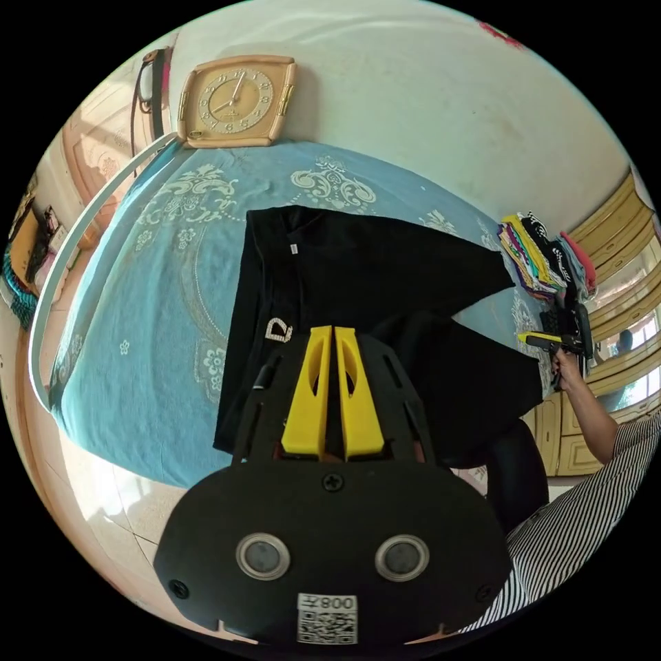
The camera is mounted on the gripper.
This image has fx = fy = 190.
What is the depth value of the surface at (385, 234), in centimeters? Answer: about 43.0 cm
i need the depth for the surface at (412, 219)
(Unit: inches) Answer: about 20.3 in
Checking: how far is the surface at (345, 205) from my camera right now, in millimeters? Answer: about 453 mm
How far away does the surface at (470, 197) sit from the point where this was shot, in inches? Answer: about 29.8 in
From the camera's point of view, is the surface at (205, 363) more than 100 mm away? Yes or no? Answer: yes
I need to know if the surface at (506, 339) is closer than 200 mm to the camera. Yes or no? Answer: no
